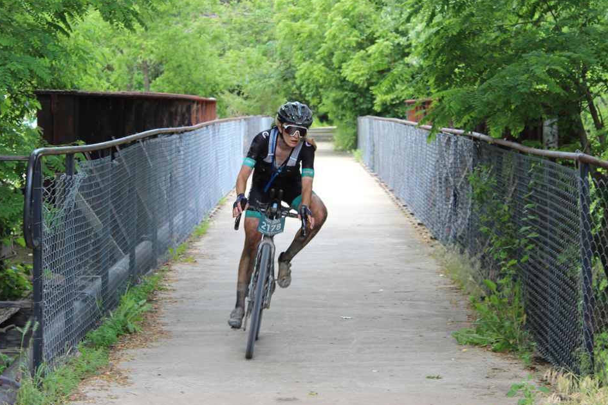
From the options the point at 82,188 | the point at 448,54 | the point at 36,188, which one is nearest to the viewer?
the point at 36,188

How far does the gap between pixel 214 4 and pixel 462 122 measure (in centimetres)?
5541

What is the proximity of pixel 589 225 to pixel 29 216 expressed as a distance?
348 centimetres

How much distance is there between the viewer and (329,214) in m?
35.2

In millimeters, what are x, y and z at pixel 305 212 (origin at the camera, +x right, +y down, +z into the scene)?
(15, 75, 14635)

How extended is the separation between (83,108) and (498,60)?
976 centimetres

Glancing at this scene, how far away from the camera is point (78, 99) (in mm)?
25184

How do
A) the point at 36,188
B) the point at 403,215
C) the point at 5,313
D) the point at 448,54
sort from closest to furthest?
the point at 36,188
the point at 448,54
the point at 5,313
the point at 403,215

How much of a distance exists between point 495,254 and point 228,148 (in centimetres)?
2913

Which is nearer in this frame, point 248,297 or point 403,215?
point 248,297

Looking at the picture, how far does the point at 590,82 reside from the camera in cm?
1656

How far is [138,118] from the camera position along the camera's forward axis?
2765 cm

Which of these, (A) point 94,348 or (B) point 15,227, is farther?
(B) point 15,227

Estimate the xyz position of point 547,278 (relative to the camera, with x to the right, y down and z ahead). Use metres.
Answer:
(1.81, 0.56, 14.45)

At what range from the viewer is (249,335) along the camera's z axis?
14.5 m

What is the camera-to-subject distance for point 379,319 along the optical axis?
17705 millimetres

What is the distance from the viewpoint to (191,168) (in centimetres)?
3007

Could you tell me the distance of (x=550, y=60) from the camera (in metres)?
15.2

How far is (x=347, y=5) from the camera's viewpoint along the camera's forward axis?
6775 cm

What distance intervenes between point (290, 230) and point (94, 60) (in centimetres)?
721

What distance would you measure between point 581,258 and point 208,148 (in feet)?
79.5

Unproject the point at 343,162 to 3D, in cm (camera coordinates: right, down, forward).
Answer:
(145, -146, 7042)
